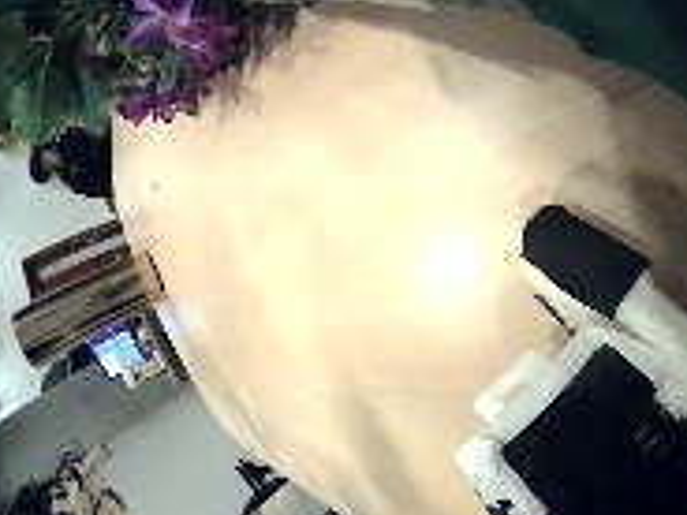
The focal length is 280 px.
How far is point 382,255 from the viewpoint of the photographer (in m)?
0.105

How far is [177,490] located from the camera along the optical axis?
1.731 m

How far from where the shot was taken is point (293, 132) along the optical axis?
0.383 ft

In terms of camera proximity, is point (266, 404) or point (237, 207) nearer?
point (237, 207)

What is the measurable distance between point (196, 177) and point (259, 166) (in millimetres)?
100

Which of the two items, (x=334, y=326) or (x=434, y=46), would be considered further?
(x=334, y=326)

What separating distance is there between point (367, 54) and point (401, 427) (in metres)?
0.166

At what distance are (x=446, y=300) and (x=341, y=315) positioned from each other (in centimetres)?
5.8

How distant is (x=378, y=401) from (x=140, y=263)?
1.708 ft

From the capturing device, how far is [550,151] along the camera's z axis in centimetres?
5.7

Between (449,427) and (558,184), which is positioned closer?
(558,184)

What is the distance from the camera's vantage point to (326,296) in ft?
0.453

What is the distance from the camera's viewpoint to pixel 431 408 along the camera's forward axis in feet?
0.371

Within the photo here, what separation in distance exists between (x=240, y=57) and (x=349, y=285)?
12.6 centimetres

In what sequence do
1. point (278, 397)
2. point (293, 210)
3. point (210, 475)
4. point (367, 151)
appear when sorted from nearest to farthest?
point (367, 151) < point (293, 210) < point (278, 397) < point (210, 475)

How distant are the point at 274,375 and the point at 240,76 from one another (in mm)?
218

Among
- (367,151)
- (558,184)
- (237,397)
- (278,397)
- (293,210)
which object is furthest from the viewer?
(237,397)

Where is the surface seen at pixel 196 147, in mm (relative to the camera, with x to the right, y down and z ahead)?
(-109, -82, 194)

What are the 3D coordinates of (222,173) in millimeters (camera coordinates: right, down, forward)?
(-77, -54, 174)

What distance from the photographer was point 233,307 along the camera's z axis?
0.240m

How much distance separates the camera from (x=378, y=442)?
0.512 feet

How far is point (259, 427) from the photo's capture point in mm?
365

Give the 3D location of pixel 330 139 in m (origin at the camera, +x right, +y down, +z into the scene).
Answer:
(-0.005, -0.044, 0.104)
